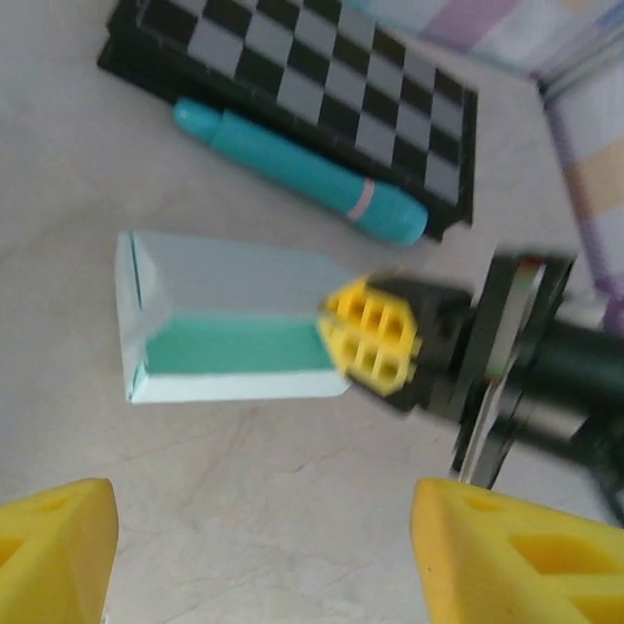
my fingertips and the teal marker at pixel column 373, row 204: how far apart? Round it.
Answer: 15in in a straight line.
